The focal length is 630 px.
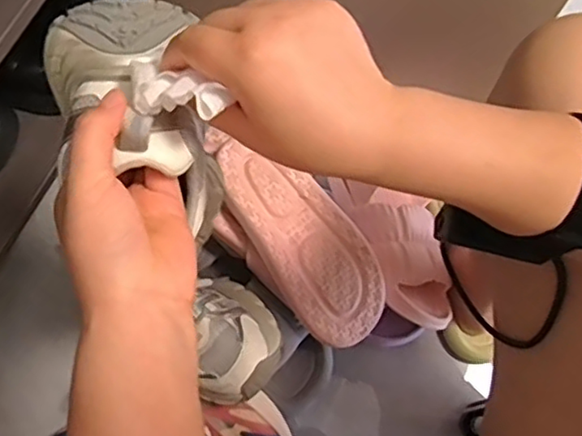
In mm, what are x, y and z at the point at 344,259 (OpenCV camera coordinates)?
(58, 45, 690)

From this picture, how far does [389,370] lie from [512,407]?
29.1 cm

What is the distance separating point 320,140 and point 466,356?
22.01 inches

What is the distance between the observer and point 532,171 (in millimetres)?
323

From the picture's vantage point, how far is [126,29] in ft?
1.136

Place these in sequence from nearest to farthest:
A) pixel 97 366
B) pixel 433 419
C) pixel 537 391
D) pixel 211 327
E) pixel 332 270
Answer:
pixel 97 366 → pixel 537 391 → pixel 211 327 → pixel 332 270 → pixel 433 419

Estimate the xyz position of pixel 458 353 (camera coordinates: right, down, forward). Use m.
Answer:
(0.207, 0.168, 0.792)

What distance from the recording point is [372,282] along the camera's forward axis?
69.6cm

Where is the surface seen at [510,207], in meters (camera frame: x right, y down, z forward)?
(0.114, -0.005, 0.335)

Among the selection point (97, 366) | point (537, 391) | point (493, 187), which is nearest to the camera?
point (97, 366)

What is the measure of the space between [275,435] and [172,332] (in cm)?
41.1

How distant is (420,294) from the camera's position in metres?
0.739

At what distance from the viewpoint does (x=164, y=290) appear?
12.13 inches

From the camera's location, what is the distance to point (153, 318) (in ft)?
0.980

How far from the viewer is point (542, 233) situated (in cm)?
34.7

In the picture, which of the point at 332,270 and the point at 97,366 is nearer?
the point at 97,366

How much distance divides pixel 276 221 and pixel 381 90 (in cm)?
36.8

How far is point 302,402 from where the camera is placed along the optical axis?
2.357ft

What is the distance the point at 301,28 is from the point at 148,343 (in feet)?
0.541

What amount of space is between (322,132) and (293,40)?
0.045m

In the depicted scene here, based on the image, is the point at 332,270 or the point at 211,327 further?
the point at 332,270

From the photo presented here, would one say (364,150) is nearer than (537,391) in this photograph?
Yes

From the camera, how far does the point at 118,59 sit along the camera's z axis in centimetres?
34.7
